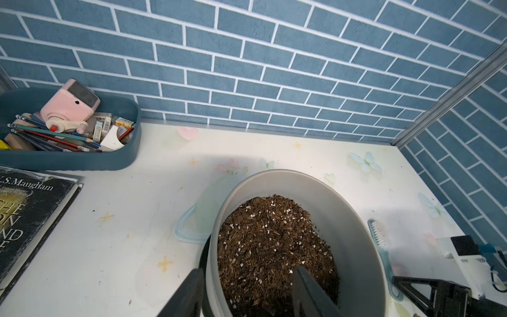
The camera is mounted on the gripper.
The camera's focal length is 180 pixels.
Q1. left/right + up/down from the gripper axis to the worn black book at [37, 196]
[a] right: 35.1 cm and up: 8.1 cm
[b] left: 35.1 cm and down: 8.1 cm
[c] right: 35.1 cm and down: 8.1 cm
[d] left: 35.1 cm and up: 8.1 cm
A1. [b] left: 35.1 cm and down: 8.1 cm

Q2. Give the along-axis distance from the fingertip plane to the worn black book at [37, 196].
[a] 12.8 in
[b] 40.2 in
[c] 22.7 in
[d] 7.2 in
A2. [d] 7.2 in

